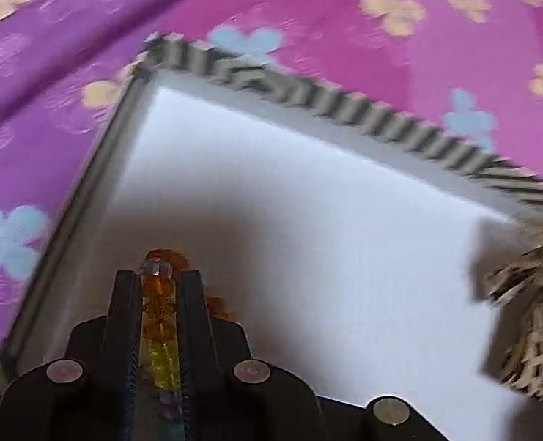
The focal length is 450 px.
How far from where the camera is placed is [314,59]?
215 mm

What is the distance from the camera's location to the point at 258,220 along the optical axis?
0.585ft

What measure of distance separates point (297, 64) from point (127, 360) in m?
0.172

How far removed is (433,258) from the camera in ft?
0.633

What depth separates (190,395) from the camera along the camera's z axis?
0.080 meters

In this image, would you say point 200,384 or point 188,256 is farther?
point 188,256

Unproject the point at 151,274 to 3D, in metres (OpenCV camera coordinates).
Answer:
(-0.036, 0.017, 0.135)

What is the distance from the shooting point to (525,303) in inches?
7.84

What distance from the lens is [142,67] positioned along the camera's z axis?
0.504 ft

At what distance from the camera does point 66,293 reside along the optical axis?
0.489 ft

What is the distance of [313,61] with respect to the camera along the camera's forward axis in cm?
21.4

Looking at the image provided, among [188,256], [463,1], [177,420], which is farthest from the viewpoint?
[463,1]

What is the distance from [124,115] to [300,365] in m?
0.115

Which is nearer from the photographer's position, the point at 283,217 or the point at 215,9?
the point at 283,217

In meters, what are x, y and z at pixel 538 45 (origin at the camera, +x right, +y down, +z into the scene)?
(0.208, -0.118, 0.276)

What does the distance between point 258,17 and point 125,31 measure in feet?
0.229

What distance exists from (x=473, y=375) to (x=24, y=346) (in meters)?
0.182
